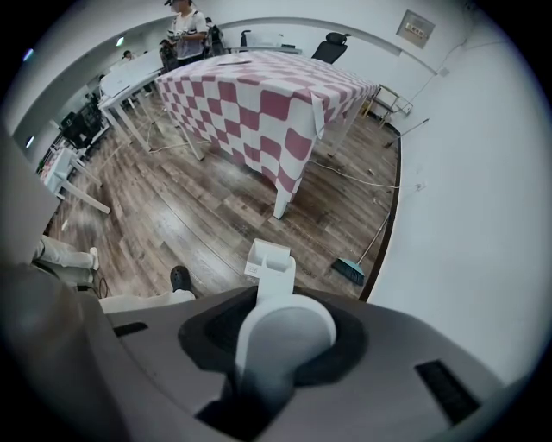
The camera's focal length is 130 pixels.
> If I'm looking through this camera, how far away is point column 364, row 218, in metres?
0.963 metres
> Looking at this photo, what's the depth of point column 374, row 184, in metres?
1.106 metres
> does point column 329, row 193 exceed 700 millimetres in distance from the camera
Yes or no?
yes
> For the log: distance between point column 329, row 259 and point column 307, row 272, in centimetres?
18.3 centimetres
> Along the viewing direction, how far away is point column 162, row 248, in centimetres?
76.3 centimetres
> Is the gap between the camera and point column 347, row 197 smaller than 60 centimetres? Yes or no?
no
